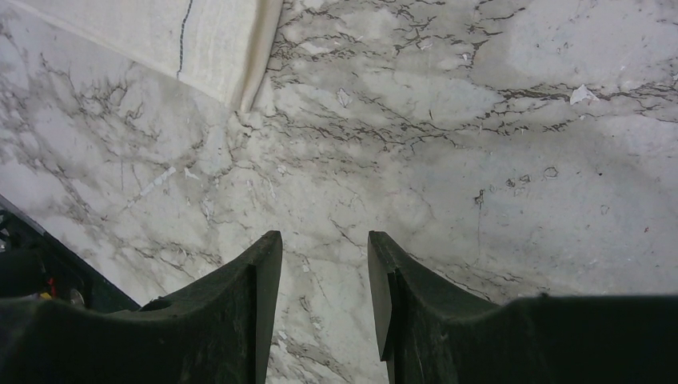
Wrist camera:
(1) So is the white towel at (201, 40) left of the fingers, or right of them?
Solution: left
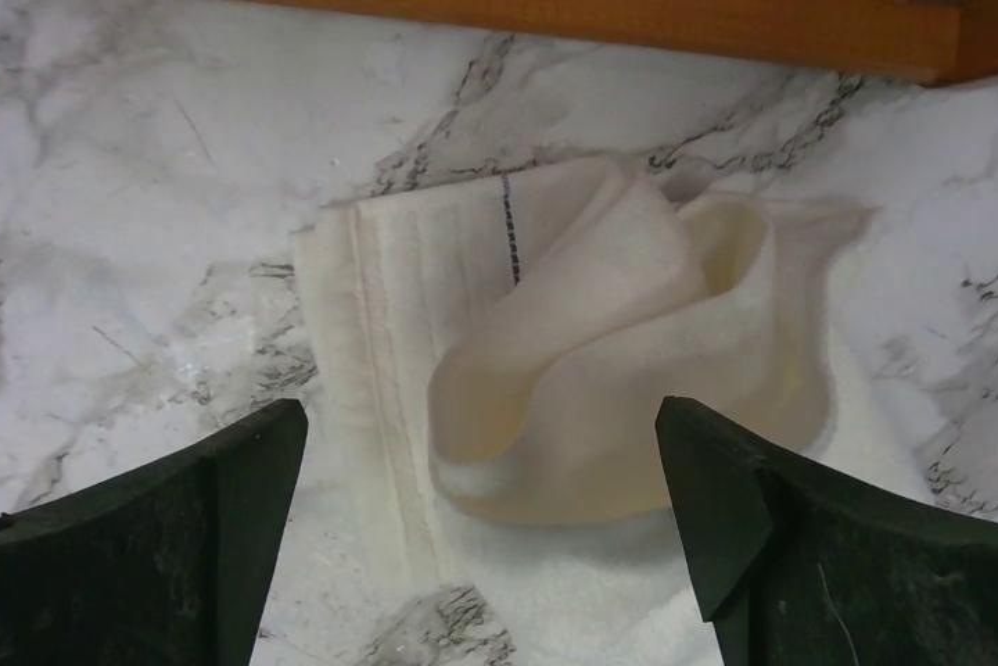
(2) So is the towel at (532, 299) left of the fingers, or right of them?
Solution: right
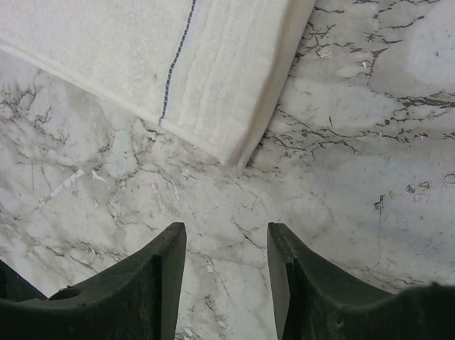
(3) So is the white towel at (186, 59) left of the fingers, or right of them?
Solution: left
